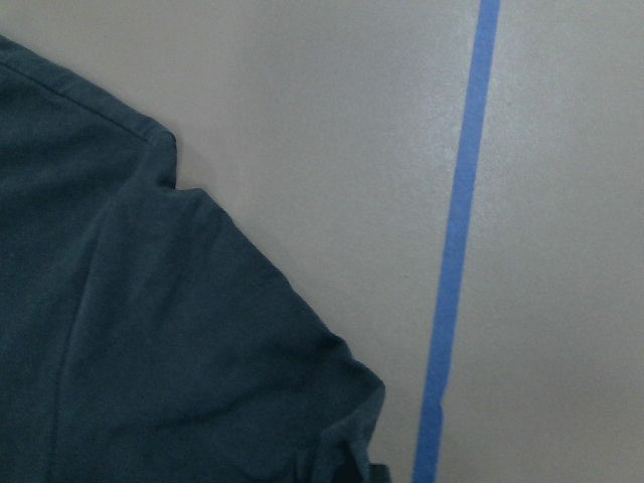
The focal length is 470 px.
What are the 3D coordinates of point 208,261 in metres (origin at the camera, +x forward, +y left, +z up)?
(0.235, 0.058, -0.011)

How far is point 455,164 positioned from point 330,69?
0.084 metres

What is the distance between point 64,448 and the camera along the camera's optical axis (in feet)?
0.730

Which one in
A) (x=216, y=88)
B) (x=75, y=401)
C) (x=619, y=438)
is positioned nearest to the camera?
(x=619, y=438)

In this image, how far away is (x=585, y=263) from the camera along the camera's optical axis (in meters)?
0.220

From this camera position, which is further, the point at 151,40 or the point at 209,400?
the point at 151,40

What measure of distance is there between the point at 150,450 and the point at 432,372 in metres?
0.138

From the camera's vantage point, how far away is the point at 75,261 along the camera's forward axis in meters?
0.238

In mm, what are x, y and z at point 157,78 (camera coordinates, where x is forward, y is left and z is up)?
(256, 91, 89)

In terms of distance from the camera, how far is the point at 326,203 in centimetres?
23.5

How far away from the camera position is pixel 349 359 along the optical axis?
0.216 m

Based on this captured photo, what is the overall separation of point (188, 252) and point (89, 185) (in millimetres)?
66

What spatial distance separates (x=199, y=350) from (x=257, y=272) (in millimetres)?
47

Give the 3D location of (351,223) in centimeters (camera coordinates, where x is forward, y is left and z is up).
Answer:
(23.1, -1.4, 0.8)

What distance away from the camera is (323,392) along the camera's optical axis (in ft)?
0.716

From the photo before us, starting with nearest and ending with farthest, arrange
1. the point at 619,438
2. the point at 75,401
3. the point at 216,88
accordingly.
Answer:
the point at 619,438
the point at 75,401
the point at 216,88

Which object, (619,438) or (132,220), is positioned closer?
(619,438)

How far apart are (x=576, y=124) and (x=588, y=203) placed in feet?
0.137

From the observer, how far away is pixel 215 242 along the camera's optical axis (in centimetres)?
23.6

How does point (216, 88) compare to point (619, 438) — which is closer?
point (619, 438)

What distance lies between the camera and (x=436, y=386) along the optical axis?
8.38 inches

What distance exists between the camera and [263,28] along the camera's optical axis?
25.9cm

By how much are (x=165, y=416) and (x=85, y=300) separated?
7.0 cm
